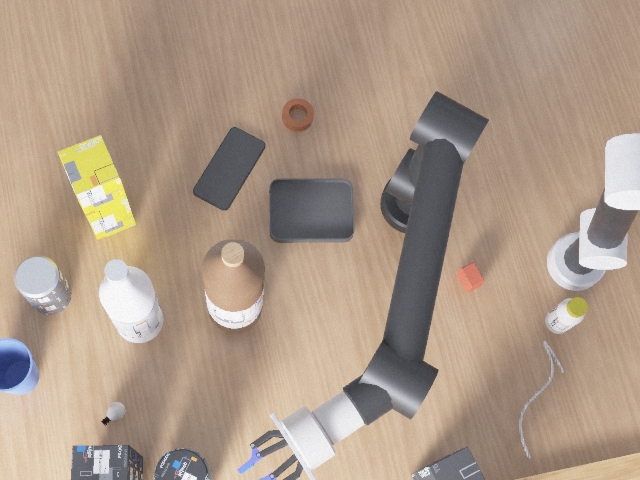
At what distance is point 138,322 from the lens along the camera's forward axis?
1441mm

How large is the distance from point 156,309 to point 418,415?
17.66 inches

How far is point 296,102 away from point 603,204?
0.58 metres

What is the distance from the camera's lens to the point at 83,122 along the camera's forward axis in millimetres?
1678

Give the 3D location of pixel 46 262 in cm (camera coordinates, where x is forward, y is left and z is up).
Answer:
(147.7, 40.9, -3.4)

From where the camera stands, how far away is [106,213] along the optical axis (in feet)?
5.01

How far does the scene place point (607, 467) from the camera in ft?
5.14

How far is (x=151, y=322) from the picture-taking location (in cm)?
148.9

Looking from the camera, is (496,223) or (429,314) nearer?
(429,314)

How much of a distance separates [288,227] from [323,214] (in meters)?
0.06

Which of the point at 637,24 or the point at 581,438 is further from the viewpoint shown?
the point at 637,24

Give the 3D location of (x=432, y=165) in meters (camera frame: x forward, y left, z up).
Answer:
(1.391, -0.159, 0.105)

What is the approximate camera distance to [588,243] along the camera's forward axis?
4.930 feet

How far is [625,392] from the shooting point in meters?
1.61

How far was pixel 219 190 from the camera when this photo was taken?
165.1 centimetres

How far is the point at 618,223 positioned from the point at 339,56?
613mm

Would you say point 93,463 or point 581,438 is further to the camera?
point 581,438
